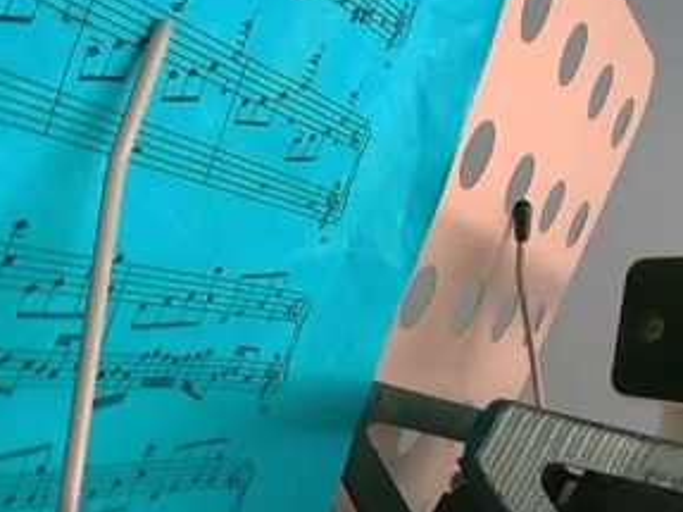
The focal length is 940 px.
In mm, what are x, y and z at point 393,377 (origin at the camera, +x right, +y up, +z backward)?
(15, -37, -284)

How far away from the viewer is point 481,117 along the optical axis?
0.264m

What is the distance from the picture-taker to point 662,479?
190 millimetres

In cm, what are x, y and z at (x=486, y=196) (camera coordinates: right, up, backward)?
(4.3, 1.8, -28.9)

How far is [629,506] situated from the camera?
22.9 cm

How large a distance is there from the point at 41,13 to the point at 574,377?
2.093ft

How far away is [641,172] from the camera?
0.713 m

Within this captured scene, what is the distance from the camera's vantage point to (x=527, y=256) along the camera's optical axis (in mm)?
346

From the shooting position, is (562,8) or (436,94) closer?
(436,94)

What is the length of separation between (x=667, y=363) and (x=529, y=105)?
8.8 cm

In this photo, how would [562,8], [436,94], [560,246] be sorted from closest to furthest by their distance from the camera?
1. [436,94]
2. [562,8]
3. [560,246]

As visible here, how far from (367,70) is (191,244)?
0.179 feet

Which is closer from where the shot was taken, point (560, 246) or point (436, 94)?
point (436, 94)

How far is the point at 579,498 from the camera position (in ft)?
0.781

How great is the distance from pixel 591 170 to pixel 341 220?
0.200m

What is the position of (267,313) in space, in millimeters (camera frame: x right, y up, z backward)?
(-16, -12, -198)

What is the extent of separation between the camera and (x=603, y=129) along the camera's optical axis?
14.69 inches

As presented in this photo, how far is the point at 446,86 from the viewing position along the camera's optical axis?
21.8 centimetres

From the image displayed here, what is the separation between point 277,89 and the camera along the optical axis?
175 mm

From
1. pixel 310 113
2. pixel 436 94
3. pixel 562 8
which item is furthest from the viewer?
pixel 562 8

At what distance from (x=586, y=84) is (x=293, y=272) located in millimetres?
178

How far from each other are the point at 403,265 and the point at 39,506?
0.335 ft
